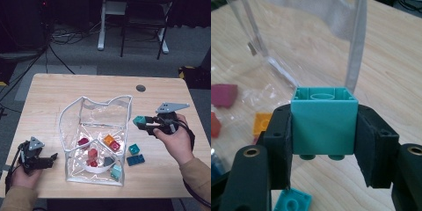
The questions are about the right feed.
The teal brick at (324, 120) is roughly 3 cm across.
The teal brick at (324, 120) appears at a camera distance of 9 cm.
